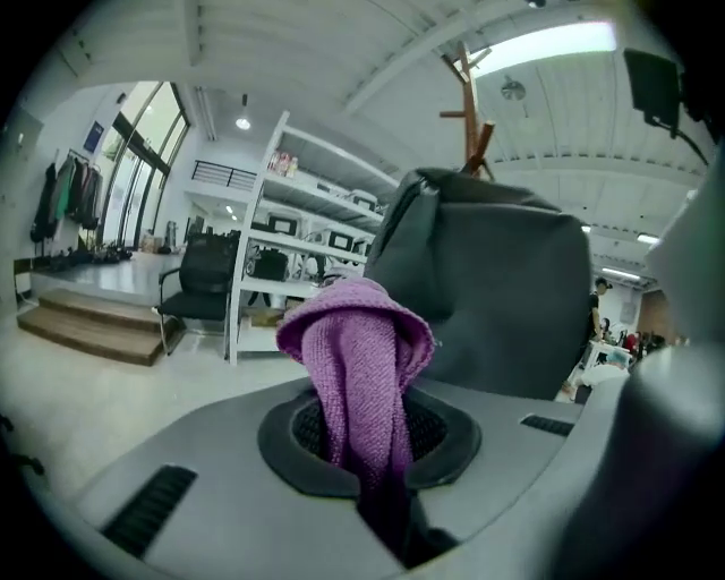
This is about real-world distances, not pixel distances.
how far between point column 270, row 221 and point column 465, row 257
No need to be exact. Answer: 147 centimeters
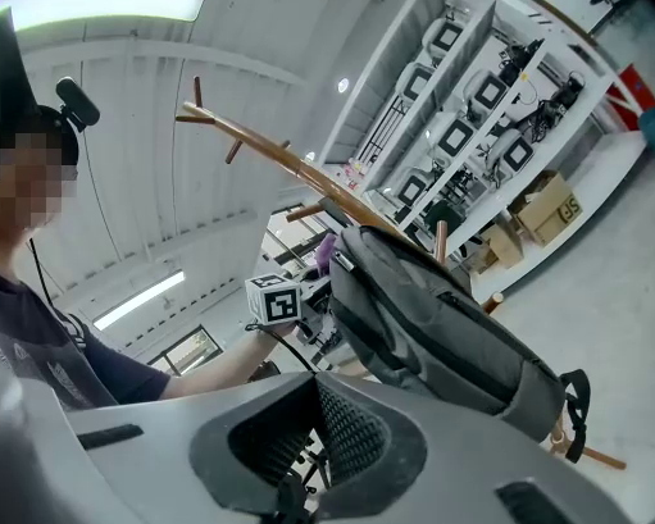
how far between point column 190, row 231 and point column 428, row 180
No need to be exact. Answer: 269 centimeters
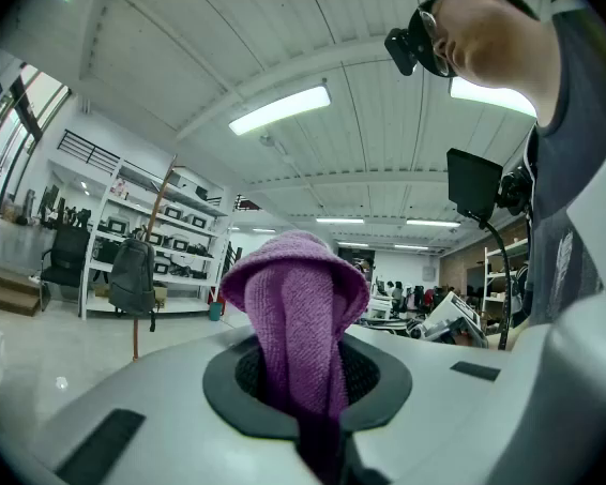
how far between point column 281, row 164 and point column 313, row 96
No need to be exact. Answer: 175 centimeters
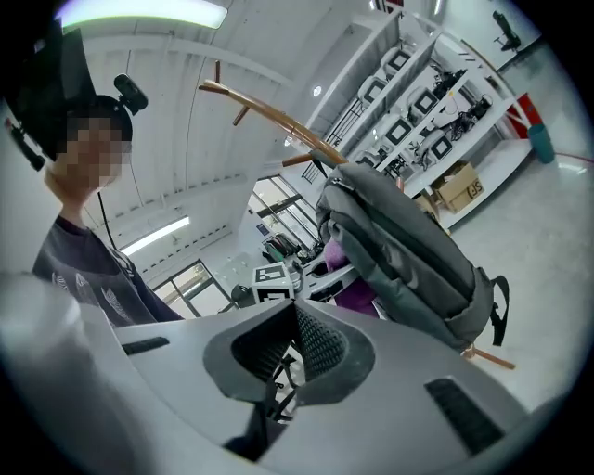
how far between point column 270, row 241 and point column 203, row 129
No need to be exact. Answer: 336 centimeters
